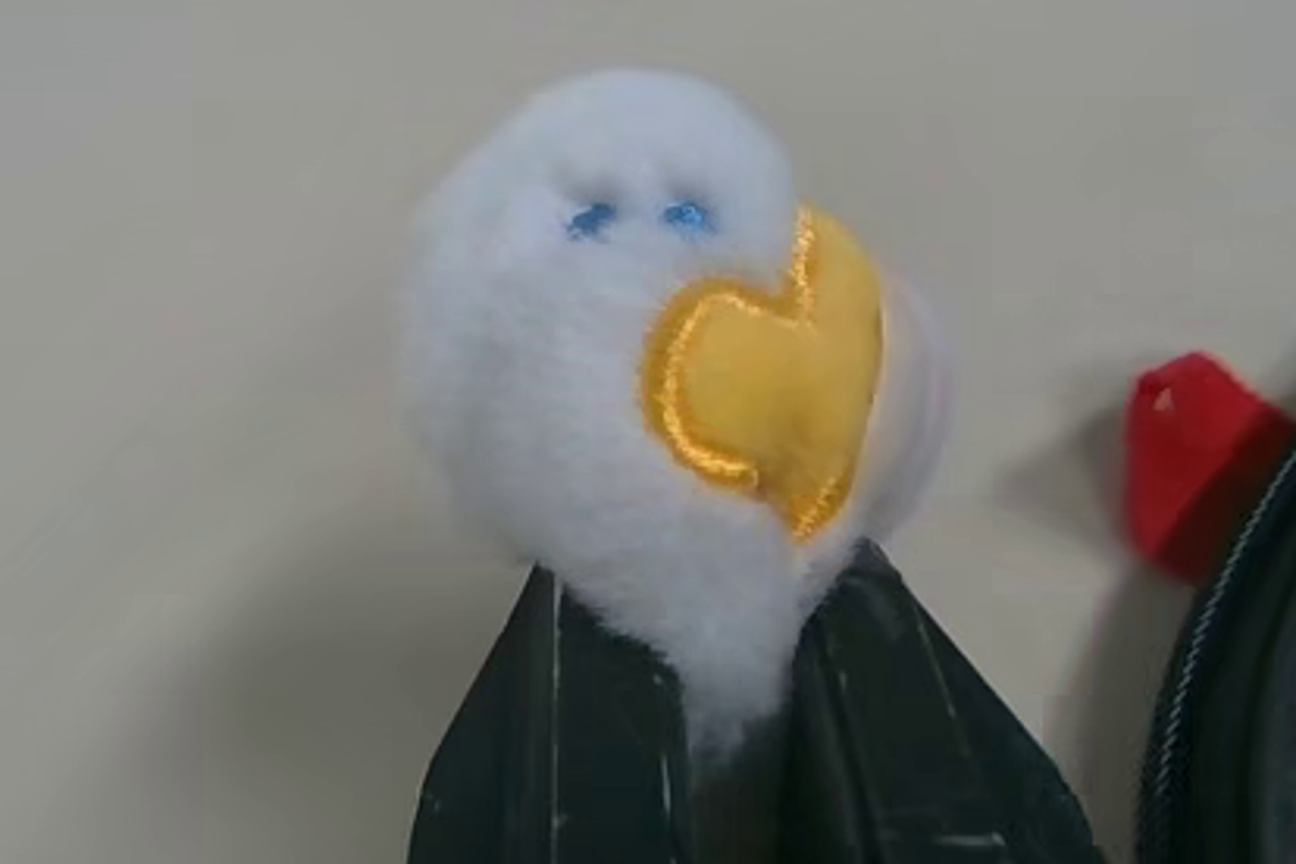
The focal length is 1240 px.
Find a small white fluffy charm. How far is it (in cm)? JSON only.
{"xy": [655, 374], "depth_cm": 7.6}
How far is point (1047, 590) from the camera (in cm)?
15.1
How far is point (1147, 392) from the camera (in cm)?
15.1
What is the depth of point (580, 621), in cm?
7.3
